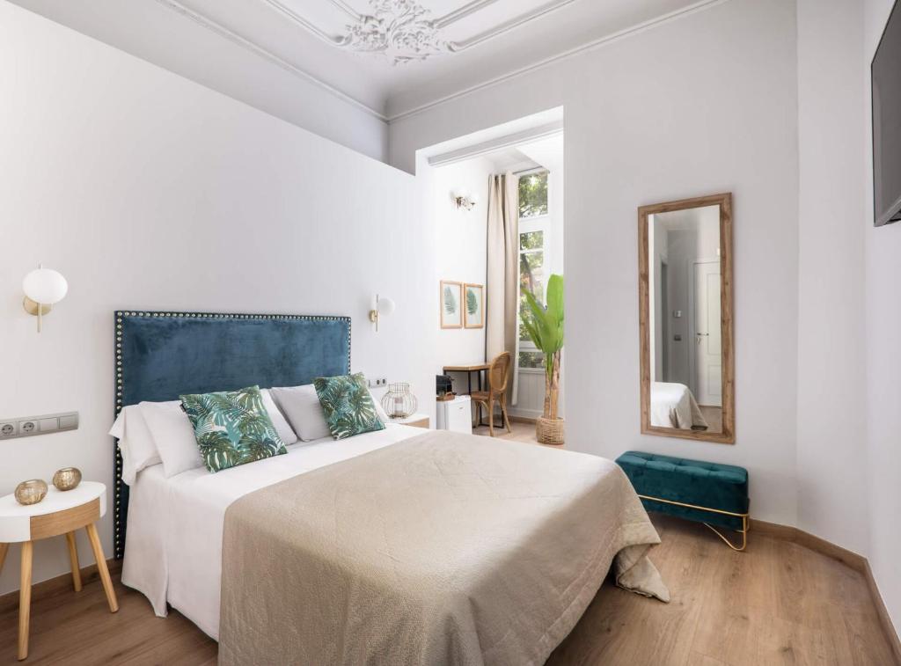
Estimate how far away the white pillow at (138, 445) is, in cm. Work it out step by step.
Opposite edges: (139, 404), (128, 485)
True size ~ 39.0 cm
Size in the image = sqrt((139 - 128)**2 + (485 - 404)**2) = 82 px
Focal length ~ 480 px
Distance from the camera = focal length * true size / size in the image = 480 * 39.0 / 82 = 228.3 cm
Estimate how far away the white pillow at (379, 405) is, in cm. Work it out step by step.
Opposite edges: (367, 388), (388, 423)
True size ~ 26.3 cm
Size in the image = sqrt((388 - 367)**2 + (423 - 388)**2) = 41 px
Distance from the camera = focal length * true size / size in the image = 480 * 26.3 / 41 = 307.9 cm
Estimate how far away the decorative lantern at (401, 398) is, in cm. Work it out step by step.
Opposite edges: (399, 382), (399, 419)
True size ~ 28.7 cm
Size in the image = 419 - 382 = 37 px
Distance from the camera = focal length * true size / size in the image = 480 * 28.7 / 37 = 372.3 cm
